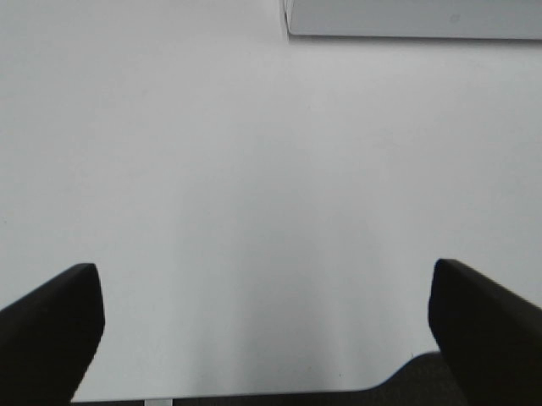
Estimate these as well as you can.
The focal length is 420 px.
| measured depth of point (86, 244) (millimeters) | 335 |
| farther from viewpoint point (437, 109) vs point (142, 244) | point (437, 109) |
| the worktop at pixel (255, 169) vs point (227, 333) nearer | point (227, 333) |
